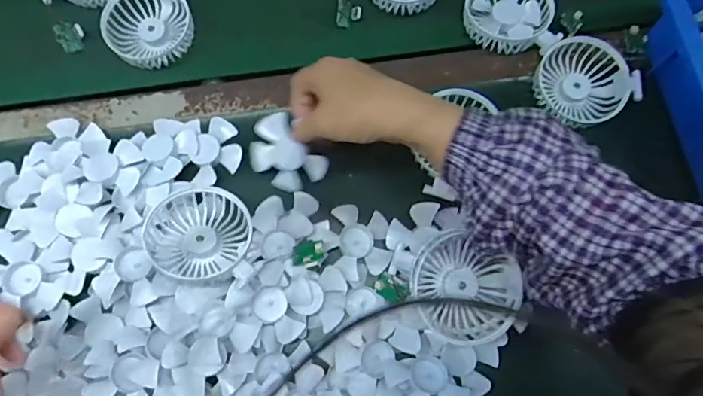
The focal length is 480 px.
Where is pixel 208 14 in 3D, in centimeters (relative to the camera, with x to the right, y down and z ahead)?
(-16.3, -20.9, 55.4)

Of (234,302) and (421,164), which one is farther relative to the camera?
(421,164)

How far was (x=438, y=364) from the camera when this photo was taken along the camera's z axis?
1.382 ft

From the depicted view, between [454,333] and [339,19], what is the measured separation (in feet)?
1.130

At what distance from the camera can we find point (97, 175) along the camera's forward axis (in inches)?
17.86

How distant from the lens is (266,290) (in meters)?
0.423

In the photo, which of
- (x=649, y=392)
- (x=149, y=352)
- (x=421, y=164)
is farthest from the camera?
(x=421, y=164)

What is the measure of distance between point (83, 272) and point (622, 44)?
22.99 inches

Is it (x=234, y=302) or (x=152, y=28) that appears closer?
(x=234, y=302)

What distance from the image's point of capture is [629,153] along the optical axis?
0.548 m

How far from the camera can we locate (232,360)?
0.408 metres

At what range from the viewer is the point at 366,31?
1.750 feet

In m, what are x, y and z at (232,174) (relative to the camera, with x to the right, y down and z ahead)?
(-0.117, -0.023, 0.476)

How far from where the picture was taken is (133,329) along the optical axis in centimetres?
42.4

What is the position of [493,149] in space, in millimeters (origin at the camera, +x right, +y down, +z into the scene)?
(92, -31, 314)

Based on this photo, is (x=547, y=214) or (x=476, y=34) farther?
(x=476, y=34)

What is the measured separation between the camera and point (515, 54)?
509mm

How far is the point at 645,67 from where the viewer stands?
0.501 metres

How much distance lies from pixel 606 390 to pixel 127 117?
0.519m

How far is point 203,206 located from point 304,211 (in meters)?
0.094

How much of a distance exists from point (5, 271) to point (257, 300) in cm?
22.8

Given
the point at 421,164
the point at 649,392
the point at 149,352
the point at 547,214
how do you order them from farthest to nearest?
the point at 421,164 → the point at 149,352 → the point at 547,214 → the point at 649,392

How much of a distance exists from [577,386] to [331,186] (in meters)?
0.299
